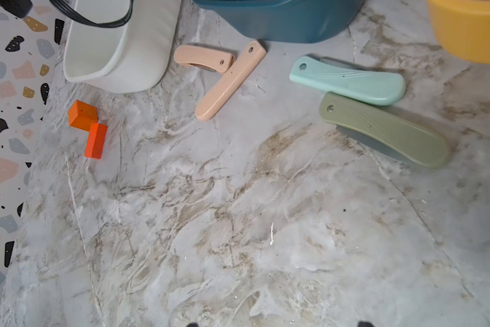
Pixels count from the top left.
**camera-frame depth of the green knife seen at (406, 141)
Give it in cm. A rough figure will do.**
18cm

